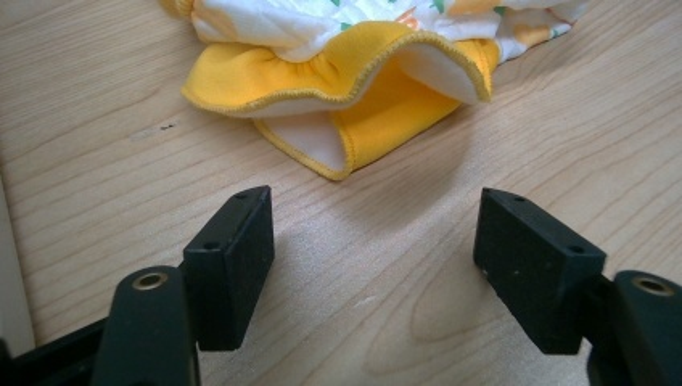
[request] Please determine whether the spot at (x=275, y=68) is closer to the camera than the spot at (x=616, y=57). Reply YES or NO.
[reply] YES.
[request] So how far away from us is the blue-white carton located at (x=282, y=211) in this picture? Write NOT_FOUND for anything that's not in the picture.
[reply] NOT_FOUND
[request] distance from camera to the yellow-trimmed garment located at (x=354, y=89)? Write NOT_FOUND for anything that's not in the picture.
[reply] About 9.3 cm.
